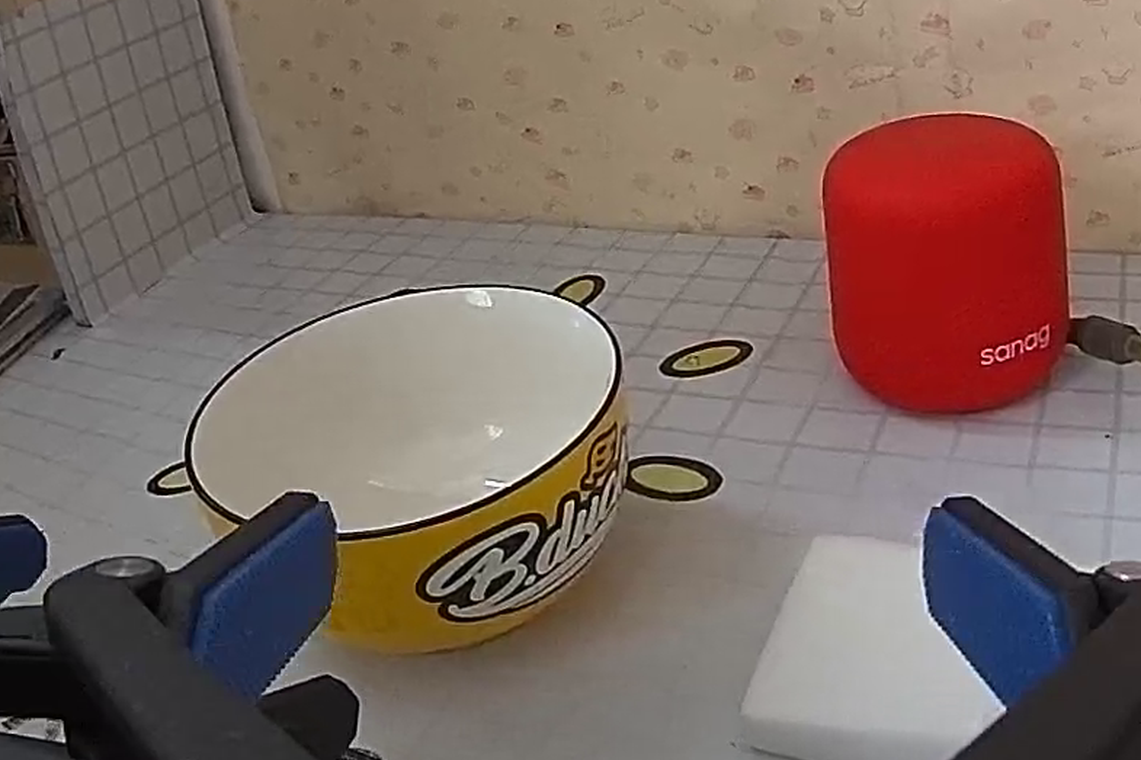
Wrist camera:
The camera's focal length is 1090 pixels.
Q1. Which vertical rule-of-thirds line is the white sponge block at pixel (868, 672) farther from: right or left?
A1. left

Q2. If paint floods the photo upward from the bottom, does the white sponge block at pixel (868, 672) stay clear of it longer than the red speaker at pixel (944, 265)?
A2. no

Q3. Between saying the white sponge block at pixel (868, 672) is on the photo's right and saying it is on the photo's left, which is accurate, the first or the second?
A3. the first

